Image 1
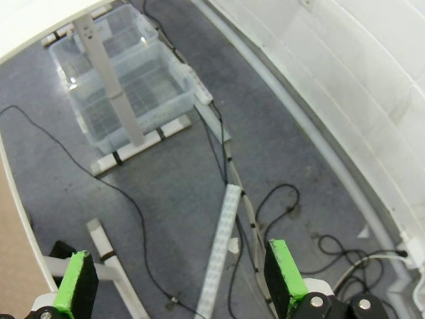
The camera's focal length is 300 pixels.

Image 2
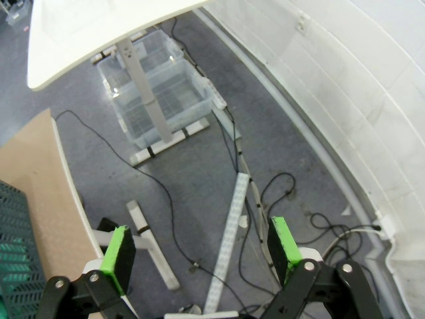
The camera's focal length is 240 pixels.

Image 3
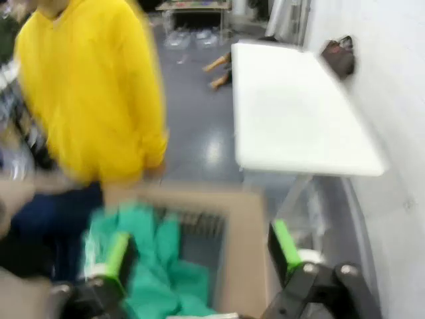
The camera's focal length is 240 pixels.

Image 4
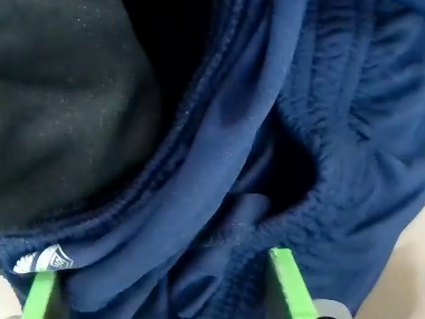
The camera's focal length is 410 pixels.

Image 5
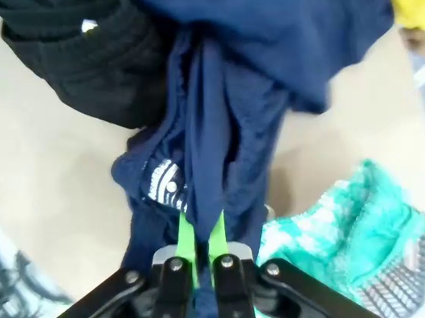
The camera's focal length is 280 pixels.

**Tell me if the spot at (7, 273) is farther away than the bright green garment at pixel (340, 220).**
yes

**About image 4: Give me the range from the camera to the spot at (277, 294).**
0.12 meters

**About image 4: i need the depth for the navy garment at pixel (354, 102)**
0.12 meters

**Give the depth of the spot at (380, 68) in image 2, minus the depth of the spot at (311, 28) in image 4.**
0.56 meters

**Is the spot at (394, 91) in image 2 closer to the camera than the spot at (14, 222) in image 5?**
no

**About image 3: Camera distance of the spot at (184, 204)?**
0.64 meters

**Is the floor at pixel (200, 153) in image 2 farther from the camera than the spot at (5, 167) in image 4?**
yes

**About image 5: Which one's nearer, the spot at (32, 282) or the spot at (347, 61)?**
the spot at (347, 61)

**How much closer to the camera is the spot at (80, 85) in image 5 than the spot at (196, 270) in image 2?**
0.95 meters

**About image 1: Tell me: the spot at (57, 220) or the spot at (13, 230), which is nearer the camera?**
the spot at (13, 230)

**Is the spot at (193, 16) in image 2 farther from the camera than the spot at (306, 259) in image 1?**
yes

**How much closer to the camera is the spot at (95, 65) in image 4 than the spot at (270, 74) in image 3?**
0.99 meters

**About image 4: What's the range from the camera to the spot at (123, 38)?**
0.09 meters

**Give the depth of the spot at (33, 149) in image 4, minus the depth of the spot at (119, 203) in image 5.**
-0.23 meters

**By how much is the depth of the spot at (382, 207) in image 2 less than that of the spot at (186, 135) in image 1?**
0.37 meters

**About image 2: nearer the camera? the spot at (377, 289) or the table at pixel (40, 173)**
the table at pixel (40, 173)

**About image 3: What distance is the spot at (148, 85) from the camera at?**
0.52 meters

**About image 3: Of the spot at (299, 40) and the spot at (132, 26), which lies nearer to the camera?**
the spot at (132, 26)

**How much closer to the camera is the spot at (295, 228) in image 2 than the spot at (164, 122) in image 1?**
0.20 meters

